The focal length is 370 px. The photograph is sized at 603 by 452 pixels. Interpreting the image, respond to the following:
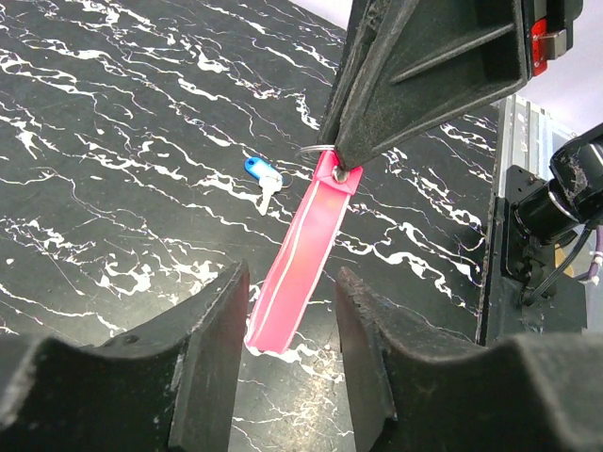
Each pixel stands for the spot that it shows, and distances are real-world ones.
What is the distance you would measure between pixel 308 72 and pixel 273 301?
1.477 ft

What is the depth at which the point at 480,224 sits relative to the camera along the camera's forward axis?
1.532 feet

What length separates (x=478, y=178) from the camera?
51.4 centimetres

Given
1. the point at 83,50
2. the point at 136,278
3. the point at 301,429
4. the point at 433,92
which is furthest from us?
the point at 83,50

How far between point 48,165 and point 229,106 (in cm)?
20.5

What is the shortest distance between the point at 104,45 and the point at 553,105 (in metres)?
0.72

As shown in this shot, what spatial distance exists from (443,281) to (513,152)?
302 mm

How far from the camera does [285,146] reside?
441mm

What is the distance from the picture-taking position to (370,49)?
136mm

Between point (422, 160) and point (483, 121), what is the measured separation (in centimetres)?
18.0

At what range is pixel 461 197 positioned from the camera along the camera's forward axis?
1.585 feet

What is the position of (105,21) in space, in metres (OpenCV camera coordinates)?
(-0.241, -0.264, 0.466)

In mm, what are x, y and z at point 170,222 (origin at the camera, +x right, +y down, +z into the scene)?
(-118, -5, 350)

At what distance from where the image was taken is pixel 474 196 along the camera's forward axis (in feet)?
1.61

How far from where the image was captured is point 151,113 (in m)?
0.41

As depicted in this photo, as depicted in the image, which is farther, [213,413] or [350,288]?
[350,288]

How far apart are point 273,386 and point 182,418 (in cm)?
25.7

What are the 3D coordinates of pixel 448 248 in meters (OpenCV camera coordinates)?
(0.181, 0.023, 0.432)

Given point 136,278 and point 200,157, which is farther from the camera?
point 200,157

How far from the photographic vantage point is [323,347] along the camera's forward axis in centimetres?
33.0

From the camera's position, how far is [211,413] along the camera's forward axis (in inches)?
3.25

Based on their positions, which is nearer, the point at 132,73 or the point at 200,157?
the point at 200,157

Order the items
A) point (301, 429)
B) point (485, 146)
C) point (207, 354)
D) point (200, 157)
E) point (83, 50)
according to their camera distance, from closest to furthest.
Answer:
1. point (207, 354)
2. point (301, 429)
3. point (200, 157)
4. point (83, 50)
5. point (485, 146)
